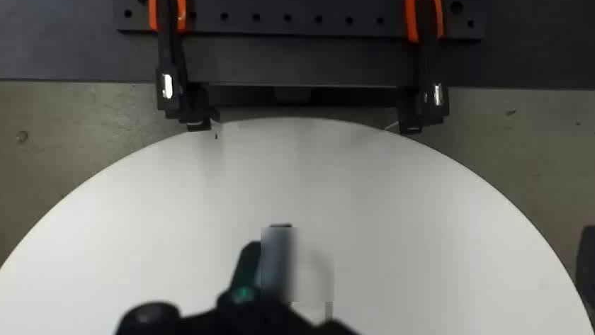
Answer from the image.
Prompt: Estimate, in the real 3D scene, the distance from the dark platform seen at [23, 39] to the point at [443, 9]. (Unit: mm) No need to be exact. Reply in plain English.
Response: ~346 millimetres

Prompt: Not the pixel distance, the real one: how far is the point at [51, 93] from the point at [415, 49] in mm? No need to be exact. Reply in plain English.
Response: I get 1292 millimetres.

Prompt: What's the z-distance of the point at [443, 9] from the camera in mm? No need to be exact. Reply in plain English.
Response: About 427 millimetres.

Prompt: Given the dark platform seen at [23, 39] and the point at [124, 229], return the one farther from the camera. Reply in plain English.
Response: The point at [124, 229] is farther.

